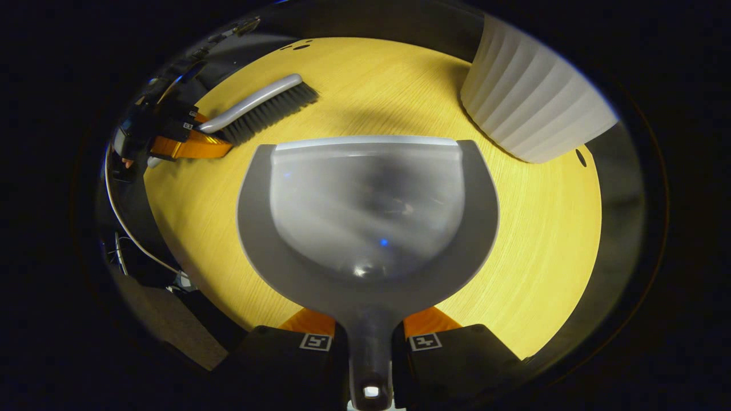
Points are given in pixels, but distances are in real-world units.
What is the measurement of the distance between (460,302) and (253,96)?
363mm

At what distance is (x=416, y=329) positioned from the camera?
0.075 metres

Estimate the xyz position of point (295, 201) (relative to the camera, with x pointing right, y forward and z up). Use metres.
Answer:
(-0.065, 0.158, 0.009)

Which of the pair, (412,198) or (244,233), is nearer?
(244,233)

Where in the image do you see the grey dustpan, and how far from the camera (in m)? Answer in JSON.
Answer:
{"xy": [365, 211], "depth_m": 0.157}

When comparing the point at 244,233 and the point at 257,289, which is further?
the point at 257,289

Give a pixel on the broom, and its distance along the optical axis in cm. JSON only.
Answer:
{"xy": [257, 108], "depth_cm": 16.9}

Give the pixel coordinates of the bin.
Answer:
(531, 108)

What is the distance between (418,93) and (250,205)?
10.30 inches

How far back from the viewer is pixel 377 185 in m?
0.160

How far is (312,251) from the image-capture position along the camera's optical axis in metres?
0.149

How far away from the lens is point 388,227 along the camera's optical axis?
0.508ft

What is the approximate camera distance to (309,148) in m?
0.157

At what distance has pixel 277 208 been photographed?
0.156m

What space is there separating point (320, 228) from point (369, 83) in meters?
0.241

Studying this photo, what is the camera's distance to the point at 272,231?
14.5cm

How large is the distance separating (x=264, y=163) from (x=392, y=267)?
0.525 feet

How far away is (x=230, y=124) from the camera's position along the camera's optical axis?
0.520ft

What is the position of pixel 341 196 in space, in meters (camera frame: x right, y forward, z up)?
(-0.022, 0.159, 0.014)
